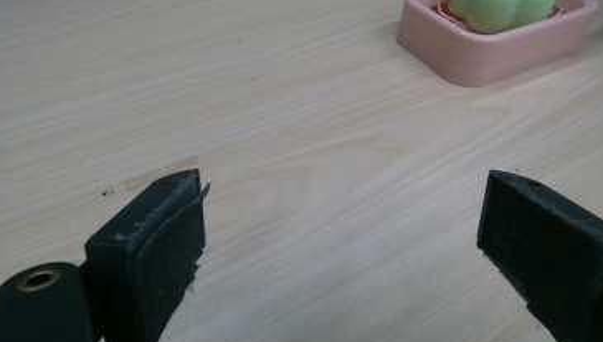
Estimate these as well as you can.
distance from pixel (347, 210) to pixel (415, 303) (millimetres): 52
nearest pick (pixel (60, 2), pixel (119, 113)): pixel (119, 113)
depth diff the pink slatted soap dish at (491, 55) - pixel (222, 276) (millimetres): 65
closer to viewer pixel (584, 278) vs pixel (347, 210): pixel (584, 278)
